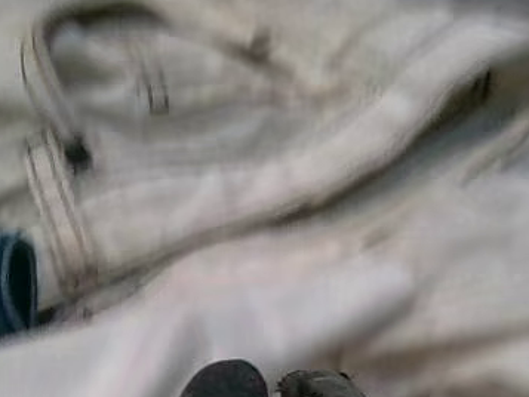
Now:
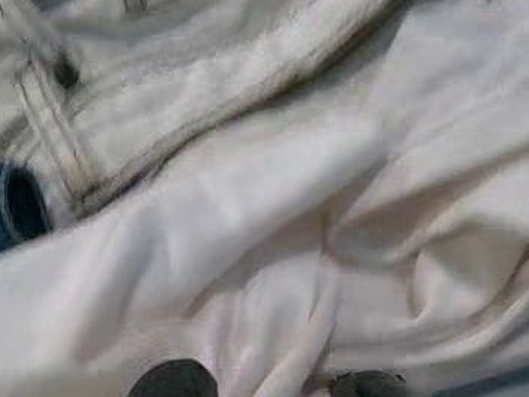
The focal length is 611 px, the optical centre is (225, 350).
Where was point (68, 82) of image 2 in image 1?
[78, 163]
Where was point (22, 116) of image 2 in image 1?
[24, 186]
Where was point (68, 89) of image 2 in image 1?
[77, 170]
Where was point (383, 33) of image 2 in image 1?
[377, 183]
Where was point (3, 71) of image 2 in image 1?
[12, 139]
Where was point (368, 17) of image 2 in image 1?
[376, 166]
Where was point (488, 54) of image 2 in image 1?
[510, 232]
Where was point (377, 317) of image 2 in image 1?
out of view
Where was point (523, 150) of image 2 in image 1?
out of view
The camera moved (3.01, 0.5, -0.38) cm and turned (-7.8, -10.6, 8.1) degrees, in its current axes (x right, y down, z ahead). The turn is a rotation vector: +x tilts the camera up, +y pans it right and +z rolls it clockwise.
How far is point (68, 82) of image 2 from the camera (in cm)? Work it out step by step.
Match in image 1: (78, 163)
Lens distortion: small
With the camera's turn undone = (78, 163) rotated by (7.8, 10.6, -8.1) degrees = (158, 91)
Parallax in x = 158 - 68 = 90 px
Pixels from centre = 158 - 225 = -67 px
Depth = (focal length * move right - pixels from centre * move ahead) / parallax = (611 * 3.01 - (-67) * (-0.38)) / 90 = (1839.11 - 25.46) / 90 = 1813.65 / 90 = 20.2 cm
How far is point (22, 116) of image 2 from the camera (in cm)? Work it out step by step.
Match in image 1: (24, 186)
Lens distortion: small
With the camera's turn undone = (24, 186) rotated by (7.8, 10.6, -8.1) degrees = (111, 126)
Parallax in x = 111 - 22 = 89 px
Pixels from centre = 111 - 225 = -114 px
Depth = (focal length * move right - pixels from centre * move ahead) / parallax = (611 * 3.01 - (-114) * (-0.38)) / 89 = (1839.11 - 43.32) / 89 = 1795.79 / 89 = 20.2 cm
